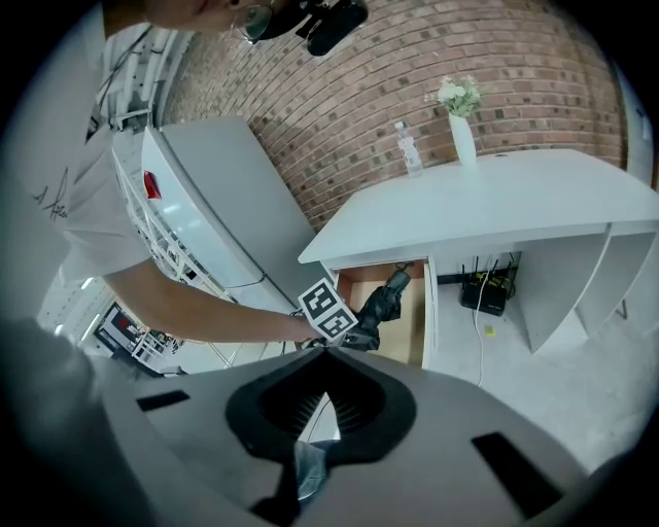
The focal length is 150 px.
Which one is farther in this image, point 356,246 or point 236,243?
point 236,243

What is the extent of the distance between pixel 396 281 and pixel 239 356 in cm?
165.0

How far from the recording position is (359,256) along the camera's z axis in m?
0.42

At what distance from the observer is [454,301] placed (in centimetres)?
77.3

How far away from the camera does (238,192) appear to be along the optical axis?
598 millimetres

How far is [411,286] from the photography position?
45.9 centimetres

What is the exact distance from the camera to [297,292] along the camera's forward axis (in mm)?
812

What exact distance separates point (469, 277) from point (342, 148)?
1.01 meters

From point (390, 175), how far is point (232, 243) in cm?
78.1

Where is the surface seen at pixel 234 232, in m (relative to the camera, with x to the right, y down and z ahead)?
(-0.388, -0.144, 0.570)

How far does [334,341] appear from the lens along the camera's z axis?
0.28 m

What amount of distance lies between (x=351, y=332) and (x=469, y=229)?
0.29 metres

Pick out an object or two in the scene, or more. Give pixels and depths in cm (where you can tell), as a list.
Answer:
- umbrella (383, 300): 32.9 cm
- vase (460, 128)
- drawer (423, 309)
- bottle (410, 150): 46.6 cm

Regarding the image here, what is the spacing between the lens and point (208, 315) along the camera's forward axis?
20.4cm

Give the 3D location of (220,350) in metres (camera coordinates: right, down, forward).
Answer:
(-1.151, 0.877, 1.341)

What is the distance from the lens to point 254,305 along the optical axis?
874 mm

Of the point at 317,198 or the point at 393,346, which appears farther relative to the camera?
the point at 317,198

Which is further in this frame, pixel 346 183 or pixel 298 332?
pixel 346 183
